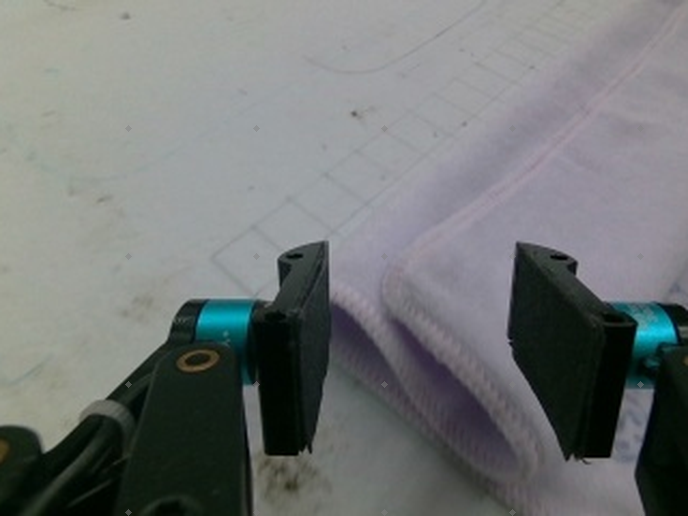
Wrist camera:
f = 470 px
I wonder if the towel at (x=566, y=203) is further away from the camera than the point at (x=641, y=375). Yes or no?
Yes.
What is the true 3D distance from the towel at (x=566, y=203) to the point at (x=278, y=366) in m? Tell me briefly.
0.151 meters or so.
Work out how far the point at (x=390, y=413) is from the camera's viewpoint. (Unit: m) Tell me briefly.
0.141 meters.
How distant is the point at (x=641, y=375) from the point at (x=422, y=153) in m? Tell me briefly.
They're about 0.152 meters apart.
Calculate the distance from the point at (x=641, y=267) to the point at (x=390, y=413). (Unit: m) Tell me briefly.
I'd say 0.109 meters.
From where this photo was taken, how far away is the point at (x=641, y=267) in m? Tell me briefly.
It's roughly 0.165 meters from the lens.
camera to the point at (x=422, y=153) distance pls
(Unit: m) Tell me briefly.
About 0.208 meters from the camera.
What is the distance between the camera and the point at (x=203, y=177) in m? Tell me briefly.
That's 0.199 meters.
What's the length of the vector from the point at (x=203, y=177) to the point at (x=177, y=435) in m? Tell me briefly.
About 0.157 meters apart.
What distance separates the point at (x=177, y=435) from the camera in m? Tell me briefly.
The depth is 0.056 meters.
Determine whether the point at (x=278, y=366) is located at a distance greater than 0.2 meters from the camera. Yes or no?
No.
